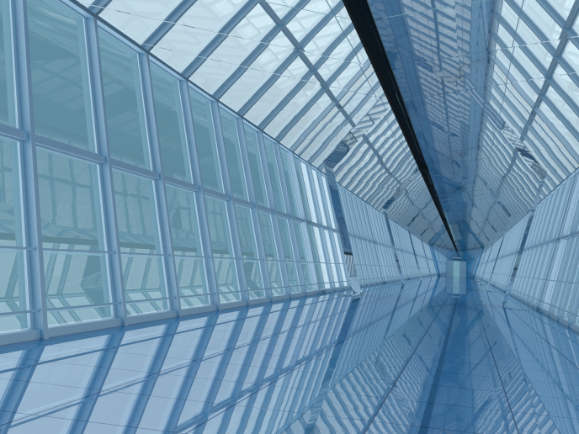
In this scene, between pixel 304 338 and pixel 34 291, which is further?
pixel 304 338

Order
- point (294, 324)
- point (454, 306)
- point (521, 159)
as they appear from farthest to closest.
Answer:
point (454, 306) → point (521, 159) → point (294, 324)

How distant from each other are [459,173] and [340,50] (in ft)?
42.2

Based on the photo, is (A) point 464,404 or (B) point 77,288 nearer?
(A) point 464,404

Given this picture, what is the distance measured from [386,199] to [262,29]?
27396 millimetres

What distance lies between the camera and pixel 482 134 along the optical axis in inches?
591

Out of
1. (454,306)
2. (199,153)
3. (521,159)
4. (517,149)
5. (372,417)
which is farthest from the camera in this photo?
(199,153)

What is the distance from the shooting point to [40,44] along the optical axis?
138 ft

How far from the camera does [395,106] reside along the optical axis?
12.4 metres

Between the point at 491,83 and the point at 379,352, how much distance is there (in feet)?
14.1

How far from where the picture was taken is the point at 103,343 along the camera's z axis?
862 centimetres

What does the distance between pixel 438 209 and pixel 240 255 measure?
19.2m

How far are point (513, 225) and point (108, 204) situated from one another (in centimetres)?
3457

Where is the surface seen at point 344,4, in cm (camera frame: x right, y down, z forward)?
(55, -214, 703)

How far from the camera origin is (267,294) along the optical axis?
18.4 meters

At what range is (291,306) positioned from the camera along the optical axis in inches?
671

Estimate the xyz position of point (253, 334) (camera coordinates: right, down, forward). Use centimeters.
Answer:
(-47, 154, 1066)

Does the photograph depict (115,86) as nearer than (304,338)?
No

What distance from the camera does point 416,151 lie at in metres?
17.4

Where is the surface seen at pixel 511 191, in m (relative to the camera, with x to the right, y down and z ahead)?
(8.69, -0.97, 28.14)

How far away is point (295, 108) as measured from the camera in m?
14.8

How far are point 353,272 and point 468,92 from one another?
1507 cm

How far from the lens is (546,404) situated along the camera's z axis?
261 inches
